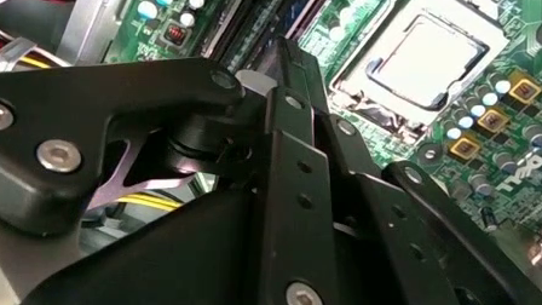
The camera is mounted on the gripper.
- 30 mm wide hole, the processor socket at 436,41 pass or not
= no
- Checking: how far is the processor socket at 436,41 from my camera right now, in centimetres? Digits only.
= 19.6
